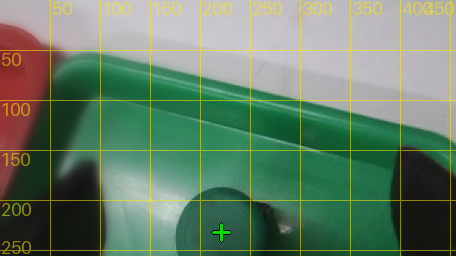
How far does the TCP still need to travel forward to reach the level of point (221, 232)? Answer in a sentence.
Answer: It's 2.9 in.
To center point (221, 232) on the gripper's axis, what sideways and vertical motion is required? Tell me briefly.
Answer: 0.5 in left and 2.8 in down, then it's aligned.
